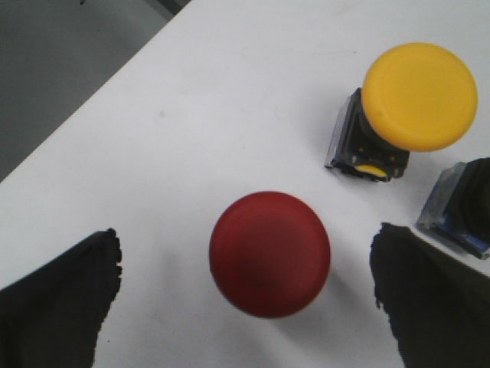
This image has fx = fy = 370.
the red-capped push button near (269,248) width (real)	3.8 cm
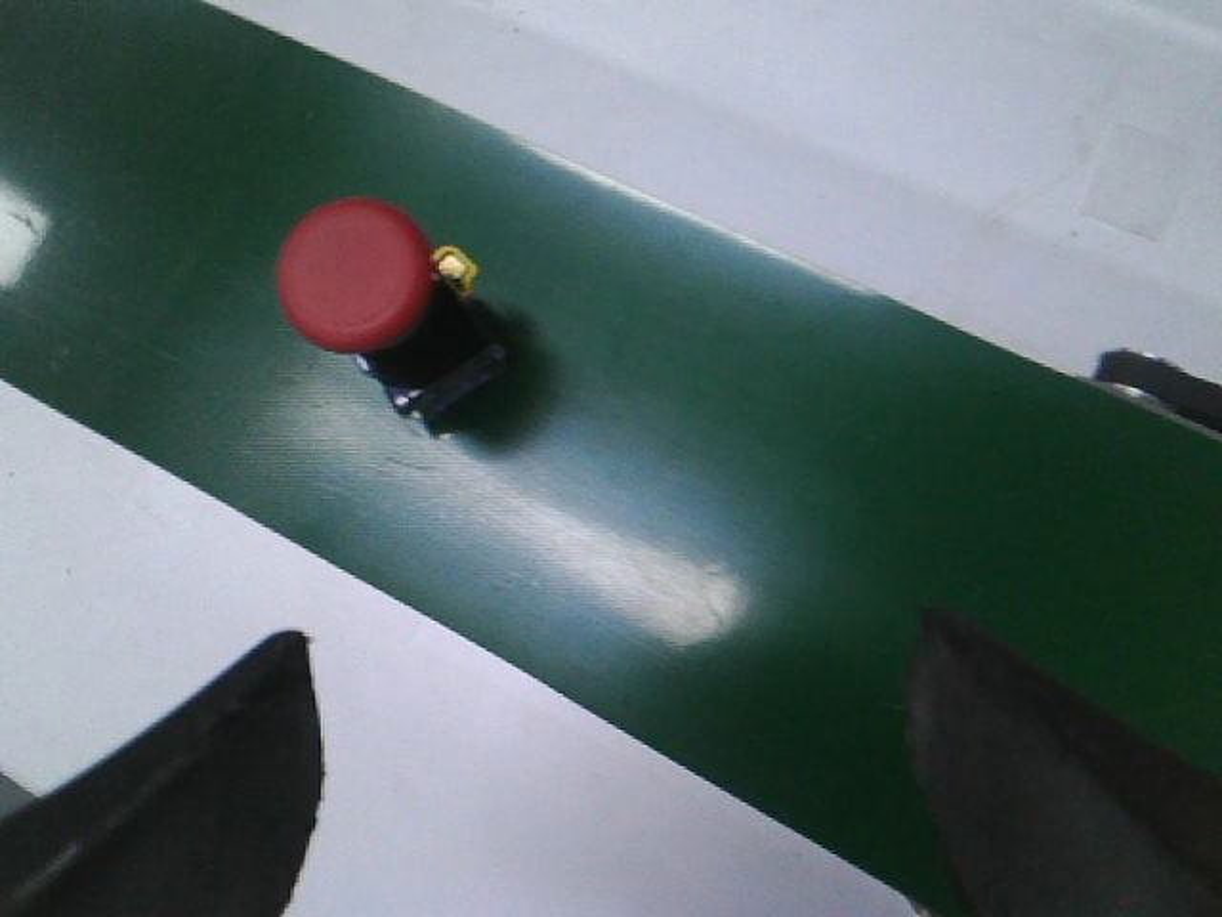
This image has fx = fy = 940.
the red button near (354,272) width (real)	3.3 cm
